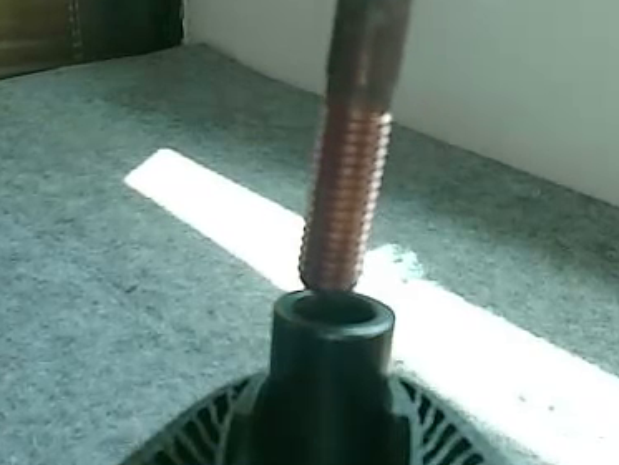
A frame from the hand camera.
Question: Guess how far the spot at pixel (432, 359) is from the lens. In centimeters, please. Round it. Write numbers in words.
Answer: thirty-five centimetres

Question: At what distance from the camera does the black sleeve at (324, 402) appear (centimeters)? Round it. Write numbers in words.
Answer: eleven centimetres

Question: quick q: the spot at pixel (153, 127) under 30 centimetres from the cam?
Answer: nope

